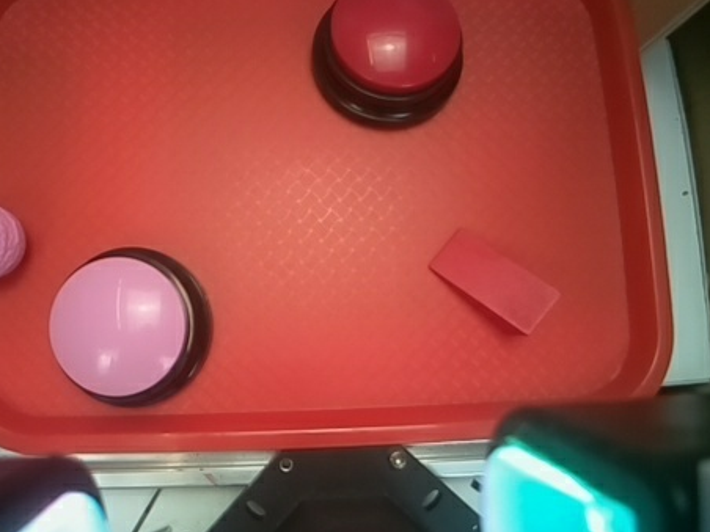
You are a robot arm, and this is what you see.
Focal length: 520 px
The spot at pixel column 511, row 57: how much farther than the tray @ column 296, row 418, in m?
0.059 m.

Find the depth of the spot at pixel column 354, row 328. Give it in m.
0.335 m.

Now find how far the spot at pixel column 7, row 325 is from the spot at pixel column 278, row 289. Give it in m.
0.182 m.

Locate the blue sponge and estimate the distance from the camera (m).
No blue sponge visible.

